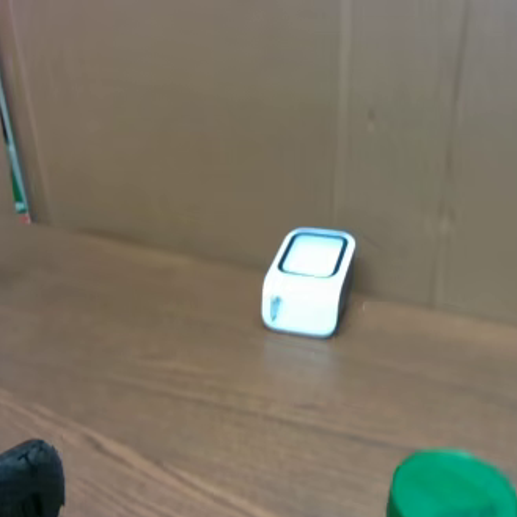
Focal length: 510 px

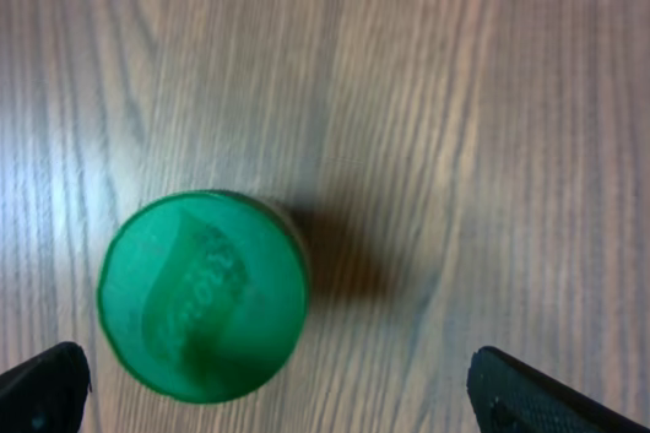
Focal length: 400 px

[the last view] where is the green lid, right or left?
left
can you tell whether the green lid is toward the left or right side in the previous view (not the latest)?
right
